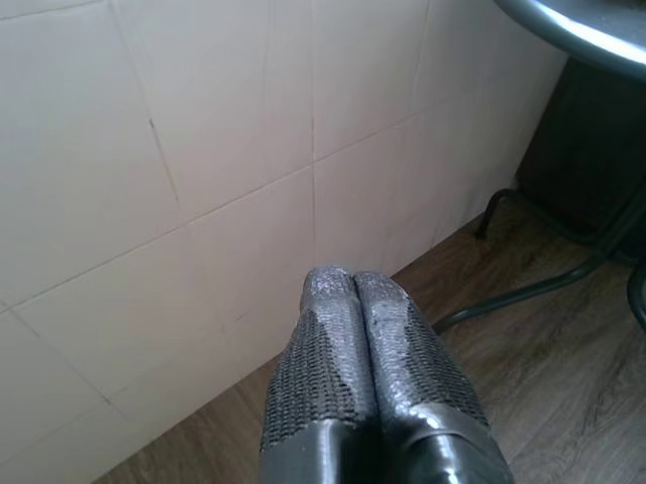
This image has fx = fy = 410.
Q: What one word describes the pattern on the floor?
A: Woodgrain
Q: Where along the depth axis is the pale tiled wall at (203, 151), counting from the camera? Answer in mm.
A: Roughly 435 millimetres.
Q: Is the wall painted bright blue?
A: No, it's off-white.
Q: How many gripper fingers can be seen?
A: Two.
